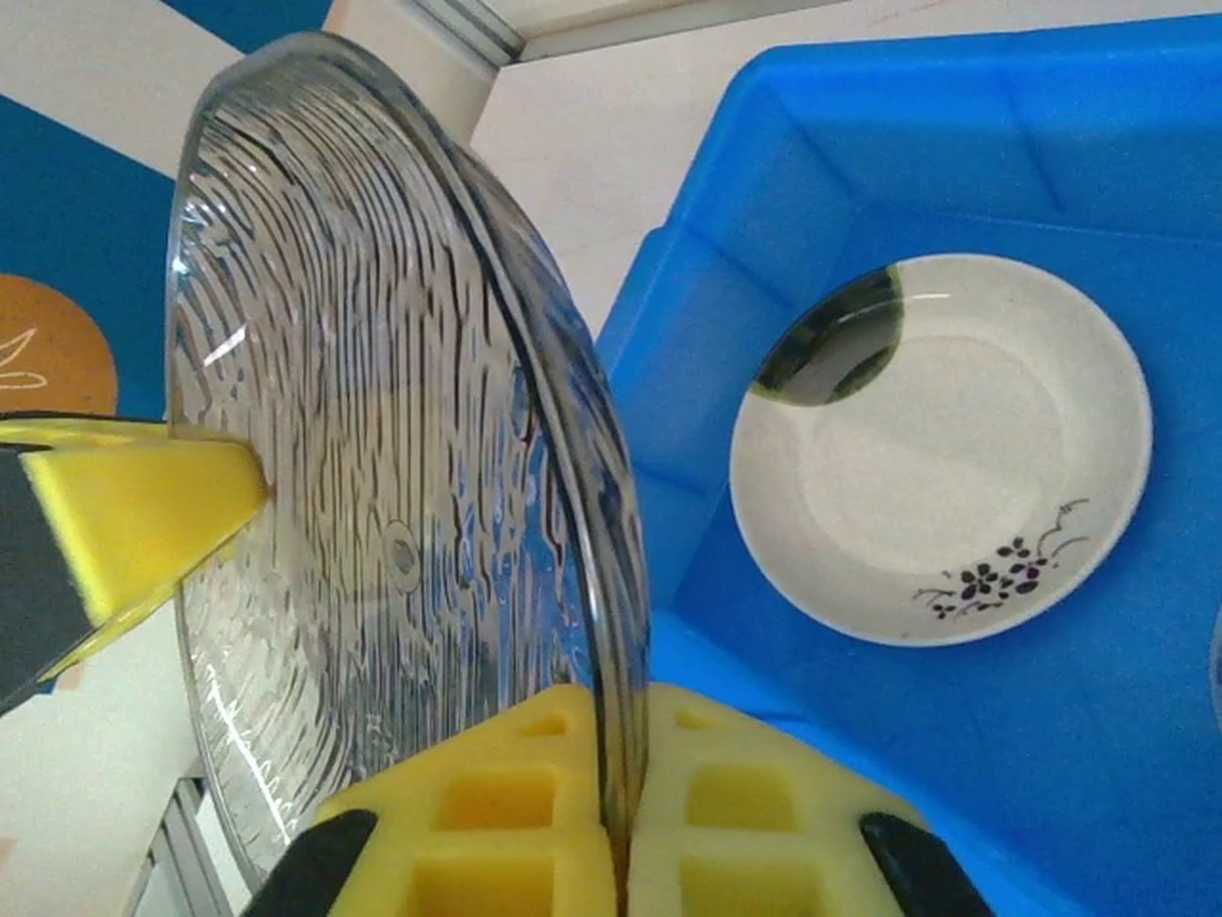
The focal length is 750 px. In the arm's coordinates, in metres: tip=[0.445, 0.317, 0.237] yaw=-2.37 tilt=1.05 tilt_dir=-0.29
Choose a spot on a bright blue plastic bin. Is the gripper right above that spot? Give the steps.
Bright blue plastic bin: pixel (1058, 740)
Where the gripper would land: (1042, 755)
Offset right in the picture ≈ 0.006 m
Offset up in the picture ≈ 0.004 m
Picture right, in the arm's axes = (cos(yaw), sin(yaw)) = (cos(-2.37), sin(-2.37)) = (-0.717, -0.697)
Picture up, in the arm's axes = (-sin(yaw), cos(yaw)) = (0.697, -0.717)
Move = offset right × picture right + offset up × picture up = 0.006 × (-0.717, -0.697) + 0.004 × (0.697, -0.717) = (-0.002, -0.007) m
Target = tip + move = (0.445, 0.317) + (-0.002, -0.007) = (0.443, 0.310) m
Distance to move = √((-0.002)² + (-0.007)²) = 0.007 m
Lined up (within 0.02 m)? 0.007 < 0.02, so yes
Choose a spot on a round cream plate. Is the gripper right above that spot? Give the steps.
Round cream plate: pixel (927, 507)
Where the gripper would land: (1042, 755)
Offset right in the picture ≈ -0.021 m
Offset up in the picture ≈ 0.087 m
Picture right, in the arm's axes = (cos(yaw), sin(yaw)) = (cos(-2.37), sin(-2.37)) = (-0.717, -0.697)
Picture up, in the arm's axes = (-sin(yaw), cos(yaw)) = (0.697, -0.717)
Move = offset right × picture right + offset up × picture up = -0.021 × (-0.717, -0.697) + 0.087 × (0.697, -0.717) = (0.076, -0.048) m
Target = tip + move = (0.445, 0.317) + (0.076, -0.048) = (0.521, 0.269) m
Distance to move = √(0.076² + (-0.048)²) = 0.090 m
Lined up (within 0.02 m)? 0.090 ≥ 0.02, so no
